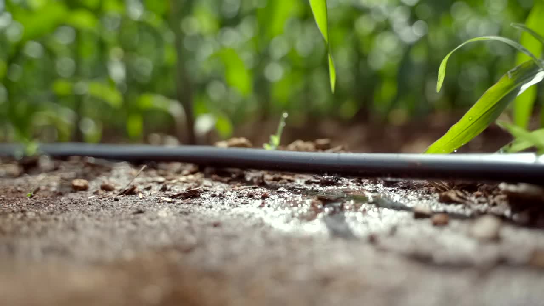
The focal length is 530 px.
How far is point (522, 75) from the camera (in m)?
0.379
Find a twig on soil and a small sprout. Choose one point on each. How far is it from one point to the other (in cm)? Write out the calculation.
Twig on soil: pixel (187, 194), depth ≈ 40.1 cm
Small sprout: pixel (277, 134), depth ≈ 47.5 cm
Offset across the image ≈ 8.3 cm
Depth offset = 47.5 - 40.1 = 7.4 cm
Straight-line distance = √(offset across the image² + depth offset²) = √(8.3² + 7.4²) = 11.1 cm
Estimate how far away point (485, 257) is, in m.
0.277
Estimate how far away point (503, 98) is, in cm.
37.9
